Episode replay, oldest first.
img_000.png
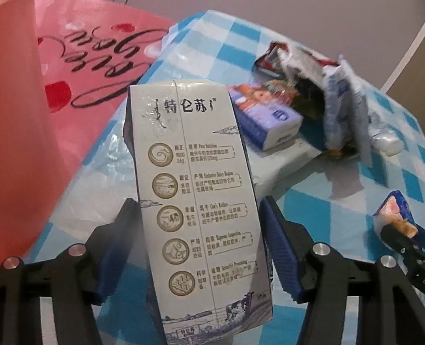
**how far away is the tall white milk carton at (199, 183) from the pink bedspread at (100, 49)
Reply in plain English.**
approx 0.465 m

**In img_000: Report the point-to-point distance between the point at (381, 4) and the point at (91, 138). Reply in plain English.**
It comes to 1.553 m.

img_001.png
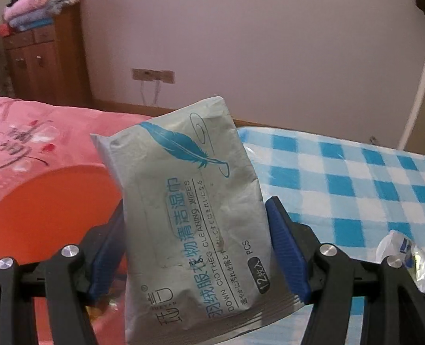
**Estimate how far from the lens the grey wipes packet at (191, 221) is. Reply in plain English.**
Roughly 0.112 m.

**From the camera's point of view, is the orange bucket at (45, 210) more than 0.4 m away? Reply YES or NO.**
NO

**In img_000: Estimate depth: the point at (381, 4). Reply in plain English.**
I'd estimate 0.871 m.

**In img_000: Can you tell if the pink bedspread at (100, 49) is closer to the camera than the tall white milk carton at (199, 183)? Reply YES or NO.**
NO

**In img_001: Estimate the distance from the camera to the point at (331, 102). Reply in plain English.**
Around 1.378 m.

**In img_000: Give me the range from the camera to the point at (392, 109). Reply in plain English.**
Approximately 0.419 m.

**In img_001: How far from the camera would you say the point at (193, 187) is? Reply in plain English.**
0.118 m, roughly.

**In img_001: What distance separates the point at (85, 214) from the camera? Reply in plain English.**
It's about 0.274 m away.

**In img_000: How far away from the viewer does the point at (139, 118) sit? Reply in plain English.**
Roughly 0.107 m from the viewpoint.

